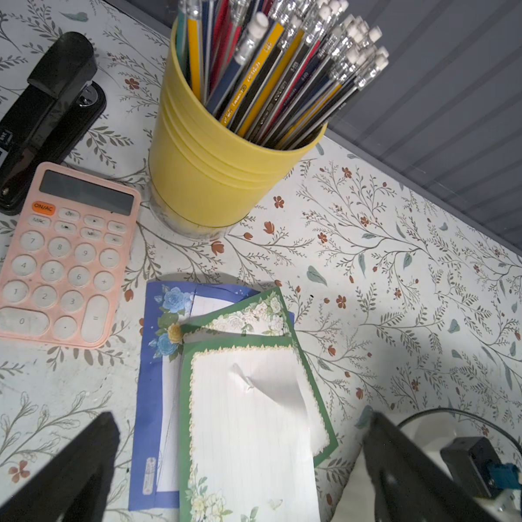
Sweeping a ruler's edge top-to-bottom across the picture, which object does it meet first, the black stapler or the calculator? the black stapler
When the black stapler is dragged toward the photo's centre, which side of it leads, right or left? right
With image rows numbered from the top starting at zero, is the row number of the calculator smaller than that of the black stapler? no
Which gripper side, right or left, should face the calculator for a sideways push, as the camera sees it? left
